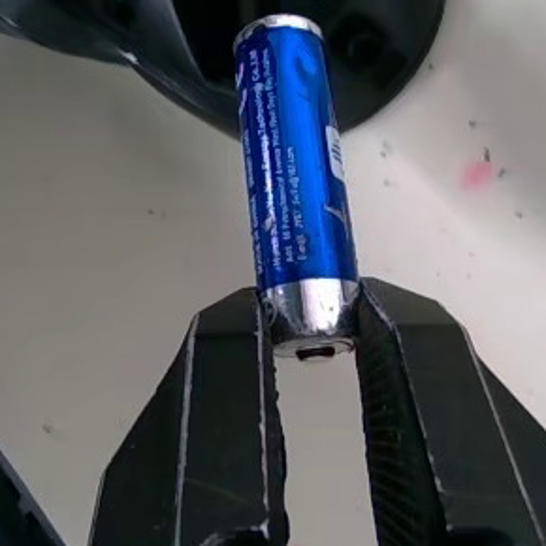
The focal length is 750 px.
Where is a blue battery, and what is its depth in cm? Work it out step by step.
Position in the image: (296, 174)
Edges: (276, 15), (316, 353)
Size in pixels = √((316 − 276)² + (353 − 15)²) = 340 px
Physical size ≈ 4.7 cm
Depth = focal length × physical size / size in pixels = 750 × 4.7 / 340 = 10.4 cm
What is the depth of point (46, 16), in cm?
13.7
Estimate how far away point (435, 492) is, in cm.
6.2
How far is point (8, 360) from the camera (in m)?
0.175
